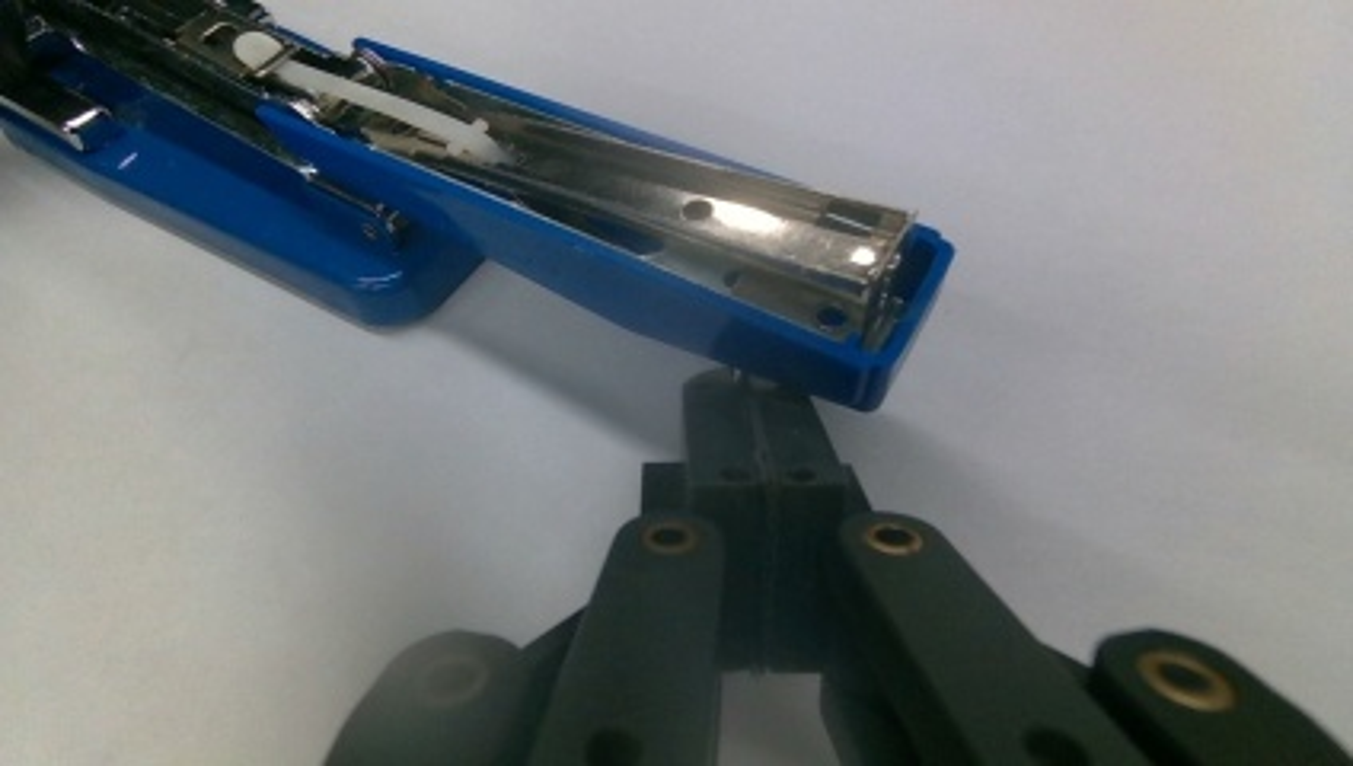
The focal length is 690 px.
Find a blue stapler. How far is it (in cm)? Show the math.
Location: (358, 167)
Edges: (415, 316), (490, 82)
Size in pixels = √((490 - 415)² + (316 - 82)²) = 246 px
True size ≈ 4.4 cm
Depth = focal length × true size / size in pixels = 690 × 4.4 / 246 = 12.3 cm
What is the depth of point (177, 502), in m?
0.113
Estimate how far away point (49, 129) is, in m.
0.148
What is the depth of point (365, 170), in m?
0.114
